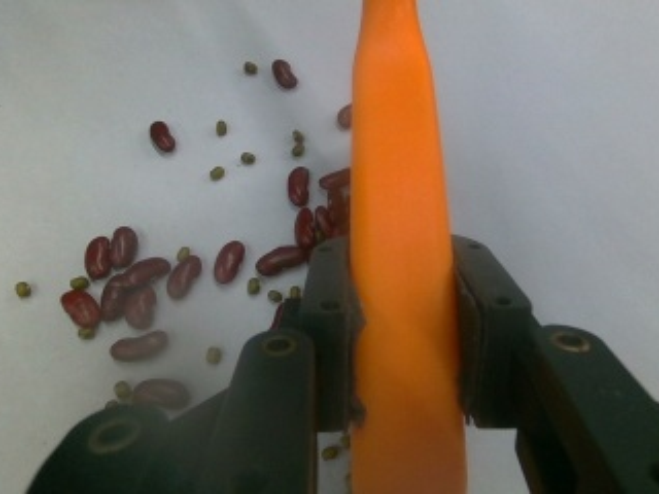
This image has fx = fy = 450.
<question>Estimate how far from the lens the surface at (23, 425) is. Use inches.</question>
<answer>5.4 inches</answer>
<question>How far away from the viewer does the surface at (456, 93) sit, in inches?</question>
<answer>8.1 inches</answer>
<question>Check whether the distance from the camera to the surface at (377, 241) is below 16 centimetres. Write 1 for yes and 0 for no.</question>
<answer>1</answer>
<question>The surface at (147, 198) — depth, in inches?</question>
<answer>6.7 inches</answer>
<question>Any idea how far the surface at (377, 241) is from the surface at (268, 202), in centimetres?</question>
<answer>9.7 centimetres</answer>
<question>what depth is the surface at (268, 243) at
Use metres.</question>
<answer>0.167 metres</answer>
